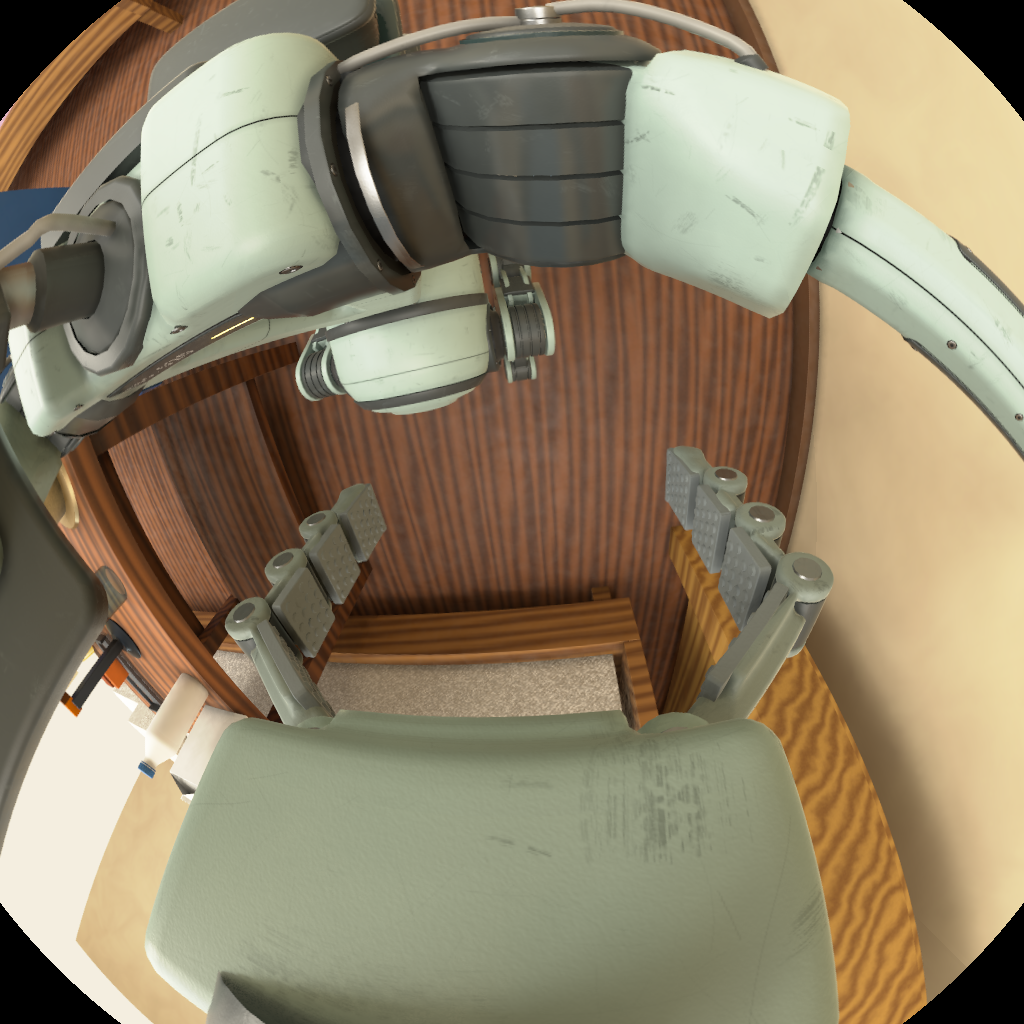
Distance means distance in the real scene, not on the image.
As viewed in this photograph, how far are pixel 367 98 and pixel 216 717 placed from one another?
89.9cm

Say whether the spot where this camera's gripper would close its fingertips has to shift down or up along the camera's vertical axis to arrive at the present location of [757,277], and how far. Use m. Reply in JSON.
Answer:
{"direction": "up", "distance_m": 0.060}

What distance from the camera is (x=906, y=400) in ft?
1.64

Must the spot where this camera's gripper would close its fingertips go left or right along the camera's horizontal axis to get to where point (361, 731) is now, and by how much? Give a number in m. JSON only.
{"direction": "left", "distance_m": 0.024}

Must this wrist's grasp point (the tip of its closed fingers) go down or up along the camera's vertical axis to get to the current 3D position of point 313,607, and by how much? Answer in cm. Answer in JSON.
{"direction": "down", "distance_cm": 3.8}

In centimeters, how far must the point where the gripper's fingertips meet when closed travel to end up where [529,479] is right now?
97.5

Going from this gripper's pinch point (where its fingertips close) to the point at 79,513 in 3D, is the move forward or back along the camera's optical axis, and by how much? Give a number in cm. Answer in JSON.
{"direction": "forward", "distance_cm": 18.3}

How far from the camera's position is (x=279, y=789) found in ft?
0.11

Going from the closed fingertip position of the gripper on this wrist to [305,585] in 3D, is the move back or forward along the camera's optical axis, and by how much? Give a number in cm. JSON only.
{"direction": "back", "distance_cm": 4.8}

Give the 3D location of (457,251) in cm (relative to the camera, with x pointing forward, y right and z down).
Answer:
(14.0, -2.3, -11.2)

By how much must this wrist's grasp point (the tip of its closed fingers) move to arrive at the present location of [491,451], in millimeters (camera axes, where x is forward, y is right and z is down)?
(932, -60, -161)

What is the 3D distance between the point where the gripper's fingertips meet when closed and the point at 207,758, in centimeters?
78.7

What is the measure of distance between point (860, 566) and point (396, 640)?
1.38m

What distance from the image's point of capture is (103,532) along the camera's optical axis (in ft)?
1.14

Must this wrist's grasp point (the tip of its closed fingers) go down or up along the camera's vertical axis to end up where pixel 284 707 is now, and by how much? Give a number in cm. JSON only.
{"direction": "down", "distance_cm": 5.2}

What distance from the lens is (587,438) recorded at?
3.438 ft

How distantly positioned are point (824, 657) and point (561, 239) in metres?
1.32

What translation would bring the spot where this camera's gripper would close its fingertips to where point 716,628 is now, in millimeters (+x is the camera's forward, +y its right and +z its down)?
(673, 493, 291)

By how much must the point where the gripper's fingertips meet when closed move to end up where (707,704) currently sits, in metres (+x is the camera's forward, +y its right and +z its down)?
(-0.092, 0.033, 0.043)

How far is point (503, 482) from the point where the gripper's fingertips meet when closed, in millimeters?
982
